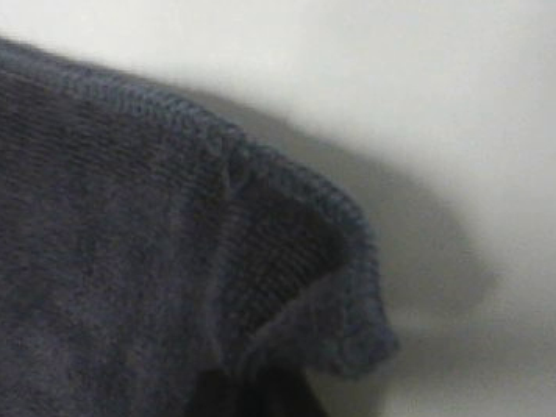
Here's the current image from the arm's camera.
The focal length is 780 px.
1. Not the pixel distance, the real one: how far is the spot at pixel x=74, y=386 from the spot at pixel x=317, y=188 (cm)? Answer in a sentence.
The direct distance between the spot at pixel x=74, y=386 and the spot at pixel x=317, y=188 works out to 6.6 cm.
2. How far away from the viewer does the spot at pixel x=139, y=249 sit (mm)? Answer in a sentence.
From the lens, the spot at pixel x=139, y=249 is about 150 mm away.
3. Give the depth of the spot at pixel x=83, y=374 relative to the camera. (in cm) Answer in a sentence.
In this image, the depth of the spot at pixel x=83, y=374 is roughly 15.6 cm.
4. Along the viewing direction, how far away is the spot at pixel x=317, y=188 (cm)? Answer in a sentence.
The camera is separated from the spot at pixel x=317, y=188 by 13.3 cm.
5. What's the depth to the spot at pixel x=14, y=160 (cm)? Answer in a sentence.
Along the camera's viewing axis, the spot at pixel x=14, y=160 is 15.8 cm out.
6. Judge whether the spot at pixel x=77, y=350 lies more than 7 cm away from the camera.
Yes.
